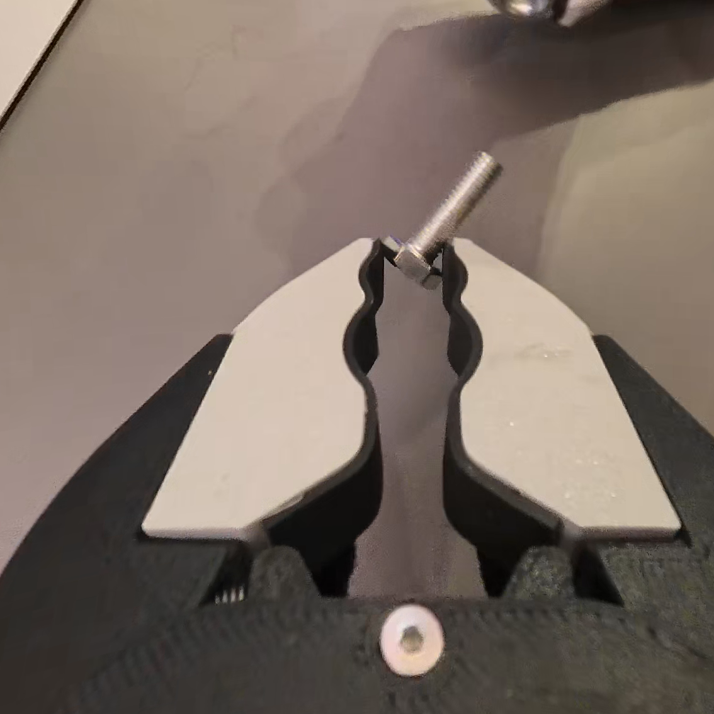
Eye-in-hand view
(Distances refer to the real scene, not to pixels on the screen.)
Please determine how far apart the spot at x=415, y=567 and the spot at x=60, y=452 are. 4.8 inches
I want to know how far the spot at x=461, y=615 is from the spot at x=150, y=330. 6.6 inches
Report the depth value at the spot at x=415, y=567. 6.9 inches
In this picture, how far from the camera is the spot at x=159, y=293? 7.8 inches
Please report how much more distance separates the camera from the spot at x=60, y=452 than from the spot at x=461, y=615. 5.1 inches
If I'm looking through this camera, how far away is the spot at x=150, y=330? 7.6 inches
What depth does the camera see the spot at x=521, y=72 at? 8.9 inches
